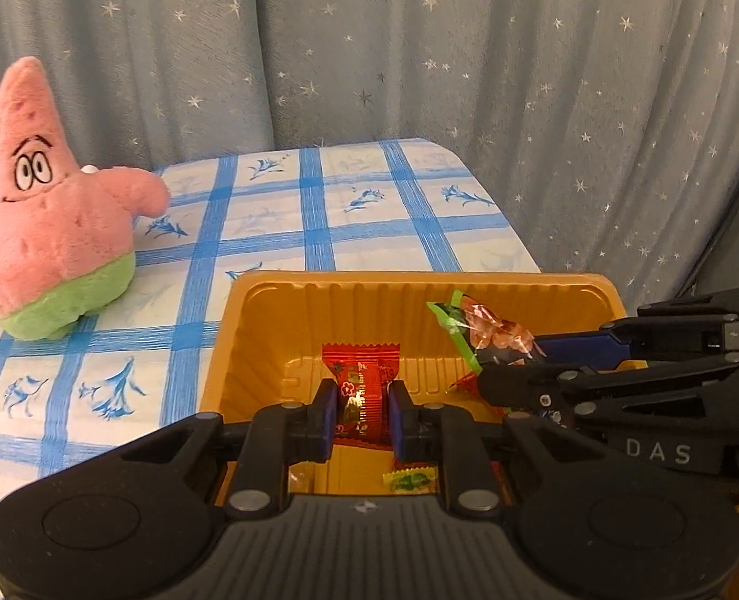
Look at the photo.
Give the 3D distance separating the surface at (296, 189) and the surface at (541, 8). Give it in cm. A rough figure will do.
52
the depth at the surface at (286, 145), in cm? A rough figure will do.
61
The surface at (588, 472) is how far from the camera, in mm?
62
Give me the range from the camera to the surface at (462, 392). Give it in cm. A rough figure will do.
27
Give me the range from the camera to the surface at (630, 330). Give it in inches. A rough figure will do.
6
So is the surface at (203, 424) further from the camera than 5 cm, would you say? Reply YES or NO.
YES
